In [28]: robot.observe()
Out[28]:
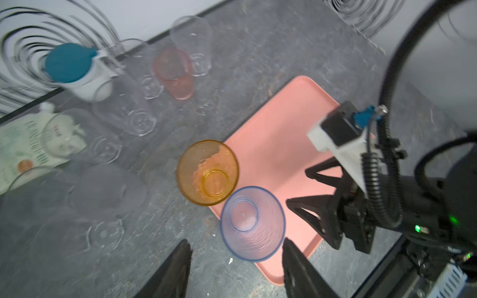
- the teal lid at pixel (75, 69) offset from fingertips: Left: 0.308 m, up: 0.076 m, forward: 0.297 m
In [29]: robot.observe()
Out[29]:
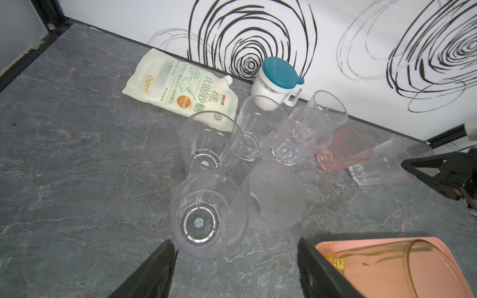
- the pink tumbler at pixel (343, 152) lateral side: Right
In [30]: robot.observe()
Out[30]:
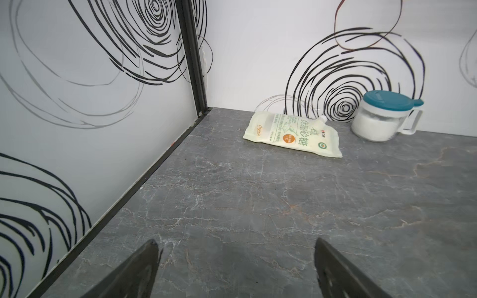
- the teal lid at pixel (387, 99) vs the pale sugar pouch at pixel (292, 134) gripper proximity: The pale sugar pouch
